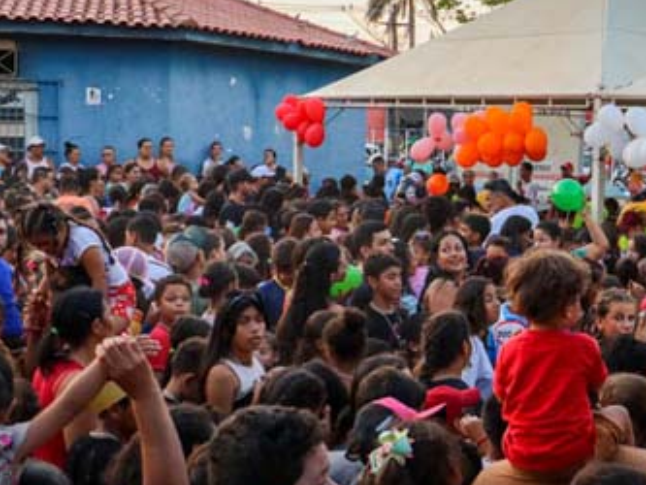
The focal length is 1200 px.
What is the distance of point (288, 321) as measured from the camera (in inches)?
244

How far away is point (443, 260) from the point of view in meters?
7.21

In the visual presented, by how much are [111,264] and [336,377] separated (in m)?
2.26

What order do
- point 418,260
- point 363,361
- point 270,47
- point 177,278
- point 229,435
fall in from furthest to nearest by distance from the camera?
point 270,47, point 418,260, point 177,278, point 363,361, point 229,435

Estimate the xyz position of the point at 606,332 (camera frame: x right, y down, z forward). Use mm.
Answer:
(1288, 414, 5372)

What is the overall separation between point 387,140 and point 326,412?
105 ft

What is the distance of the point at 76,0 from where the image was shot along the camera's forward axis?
20.3m

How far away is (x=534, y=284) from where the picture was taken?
370 cm

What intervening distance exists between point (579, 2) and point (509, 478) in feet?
41.4

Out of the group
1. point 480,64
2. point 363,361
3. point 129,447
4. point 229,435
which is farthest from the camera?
point 480,64

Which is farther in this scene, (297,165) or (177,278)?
(297,165)

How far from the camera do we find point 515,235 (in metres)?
8.48

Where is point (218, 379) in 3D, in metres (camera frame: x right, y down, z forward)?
(-0.40, 0.53, 4.81)

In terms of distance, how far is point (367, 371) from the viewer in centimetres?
446

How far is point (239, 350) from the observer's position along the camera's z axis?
5.02m

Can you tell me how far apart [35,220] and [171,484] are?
3719 mm

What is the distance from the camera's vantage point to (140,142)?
17.5 metres

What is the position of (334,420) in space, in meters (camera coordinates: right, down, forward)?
(0.05, 0.66, 4.48)

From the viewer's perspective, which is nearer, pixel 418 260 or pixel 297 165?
pixel 418 260

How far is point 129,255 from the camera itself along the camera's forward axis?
780cm

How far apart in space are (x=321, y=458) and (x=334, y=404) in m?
1.89

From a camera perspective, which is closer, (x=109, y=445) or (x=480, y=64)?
(x=109, y=445)

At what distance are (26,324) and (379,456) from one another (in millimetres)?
3101
